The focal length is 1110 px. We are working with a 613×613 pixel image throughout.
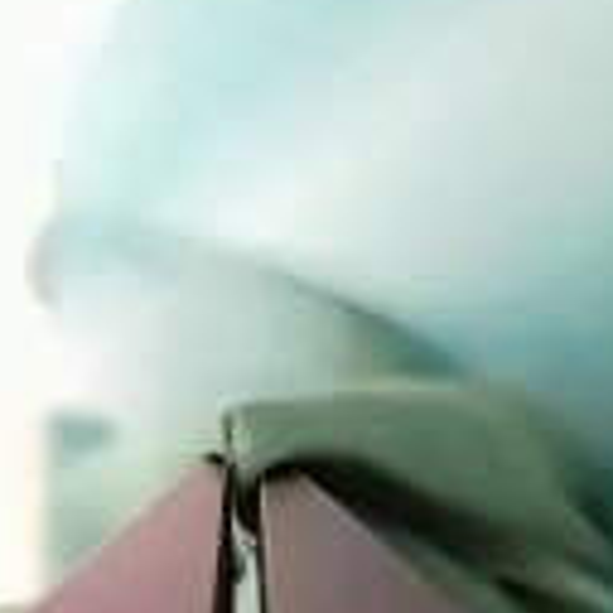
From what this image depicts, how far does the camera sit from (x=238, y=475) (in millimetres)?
154

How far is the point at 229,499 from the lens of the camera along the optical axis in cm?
14.7

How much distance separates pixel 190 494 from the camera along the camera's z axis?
0.144 meters

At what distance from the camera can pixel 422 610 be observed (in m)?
0.113

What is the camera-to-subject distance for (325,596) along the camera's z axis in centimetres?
11.5

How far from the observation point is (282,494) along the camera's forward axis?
5.69 inches

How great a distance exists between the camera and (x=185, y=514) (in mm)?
137

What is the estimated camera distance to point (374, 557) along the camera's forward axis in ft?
0.410
